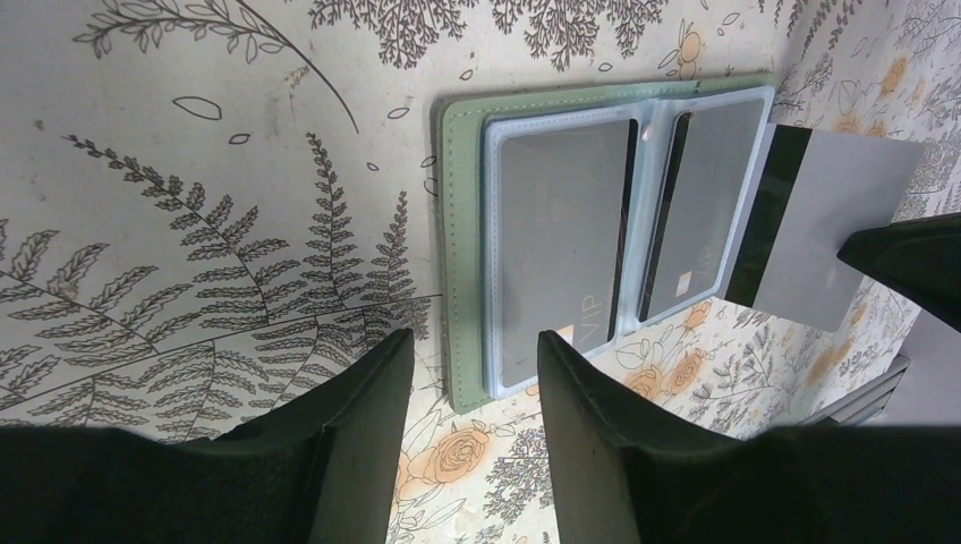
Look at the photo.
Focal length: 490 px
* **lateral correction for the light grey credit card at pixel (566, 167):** 2.7 cm right.
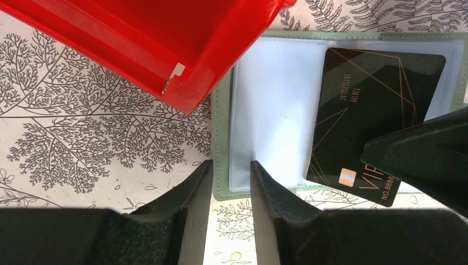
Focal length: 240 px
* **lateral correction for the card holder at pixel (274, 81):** 2.4 cm right.
